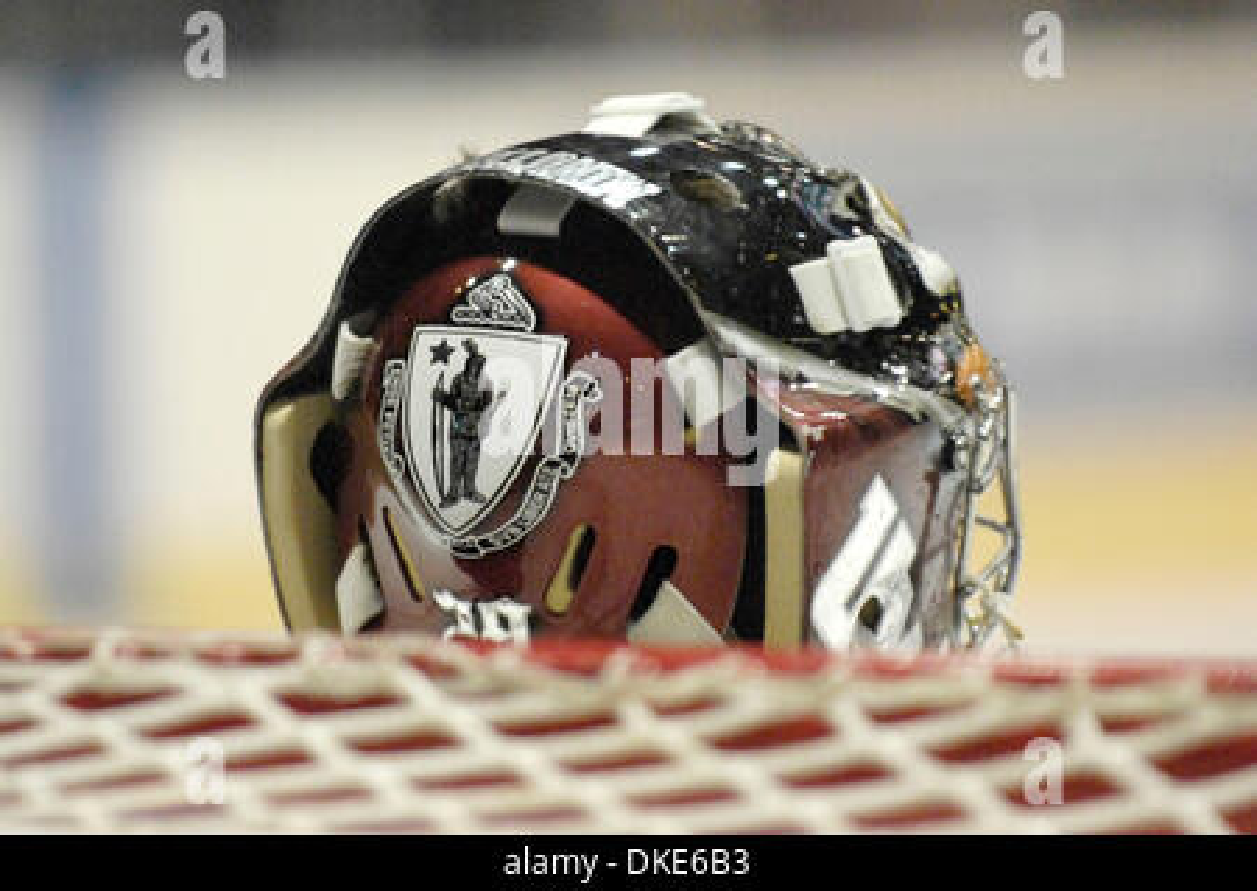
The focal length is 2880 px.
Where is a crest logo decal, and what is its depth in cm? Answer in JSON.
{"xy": [481, 417], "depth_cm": 107.3}
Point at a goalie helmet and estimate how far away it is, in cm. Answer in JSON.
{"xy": [643, 409], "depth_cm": 106.2}
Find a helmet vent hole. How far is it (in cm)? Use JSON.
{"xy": [571, 571], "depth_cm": 108.0}
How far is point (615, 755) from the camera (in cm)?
82.0
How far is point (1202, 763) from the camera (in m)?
0.790
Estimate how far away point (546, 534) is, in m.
1.076
